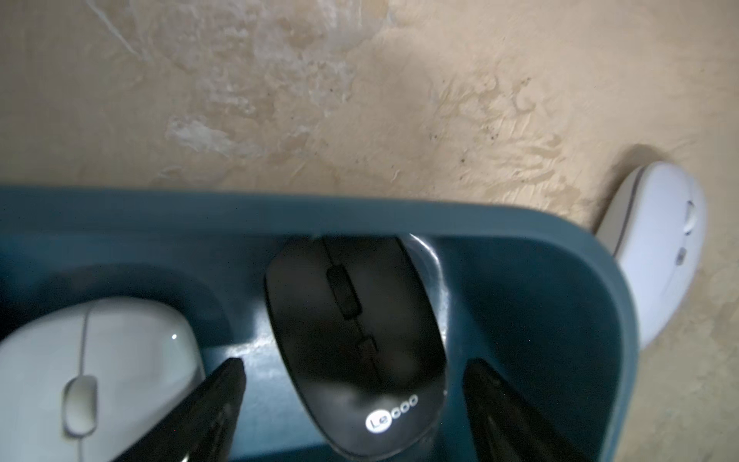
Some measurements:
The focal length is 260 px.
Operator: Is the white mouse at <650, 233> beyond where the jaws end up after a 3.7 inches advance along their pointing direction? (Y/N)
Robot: N
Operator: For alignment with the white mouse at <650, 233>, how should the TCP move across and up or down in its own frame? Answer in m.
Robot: right: 0.147 metres / up: 0.025 metres
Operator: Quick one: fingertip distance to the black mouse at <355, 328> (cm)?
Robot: 1.9 centimetres
